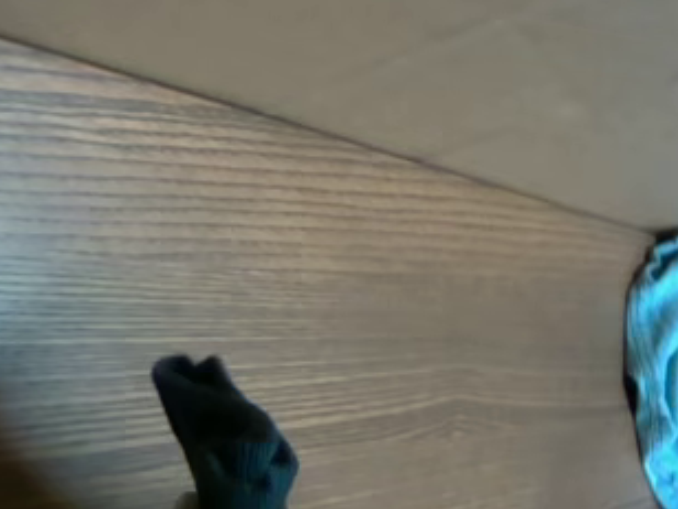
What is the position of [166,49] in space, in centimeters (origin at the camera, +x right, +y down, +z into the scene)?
(-7.3, -8.6, 29.6)

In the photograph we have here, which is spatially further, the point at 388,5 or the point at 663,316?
the point at 663,316

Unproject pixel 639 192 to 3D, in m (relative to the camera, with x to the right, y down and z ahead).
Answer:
(0.243, -0.050, 0.632)

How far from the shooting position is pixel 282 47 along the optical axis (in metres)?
0.308

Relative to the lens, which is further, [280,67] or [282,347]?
[282,347]

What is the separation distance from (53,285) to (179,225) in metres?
0.071

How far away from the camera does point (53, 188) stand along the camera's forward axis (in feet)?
0.916

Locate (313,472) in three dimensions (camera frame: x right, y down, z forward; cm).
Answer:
(-1.4, 11.5, 37.5)

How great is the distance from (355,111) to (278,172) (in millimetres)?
53

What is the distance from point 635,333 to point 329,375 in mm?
433

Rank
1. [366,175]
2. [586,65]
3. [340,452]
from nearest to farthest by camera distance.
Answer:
[586,65] < [340,452] < [366,175]

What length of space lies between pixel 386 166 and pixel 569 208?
265mm

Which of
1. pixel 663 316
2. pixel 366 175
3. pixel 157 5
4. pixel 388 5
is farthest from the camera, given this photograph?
pixel 663 316

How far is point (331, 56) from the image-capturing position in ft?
1.052

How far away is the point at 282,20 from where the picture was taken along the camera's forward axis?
11.21 inches

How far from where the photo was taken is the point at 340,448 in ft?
1.287

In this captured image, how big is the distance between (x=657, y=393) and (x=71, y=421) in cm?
59.1

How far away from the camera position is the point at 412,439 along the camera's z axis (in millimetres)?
443

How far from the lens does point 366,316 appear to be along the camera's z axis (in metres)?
0.424

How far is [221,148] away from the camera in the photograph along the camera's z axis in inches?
13.89

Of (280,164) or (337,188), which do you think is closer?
(280,164)

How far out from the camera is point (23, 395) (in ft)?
0.845

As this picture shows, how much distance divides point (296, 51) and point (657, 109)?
0.229 meters
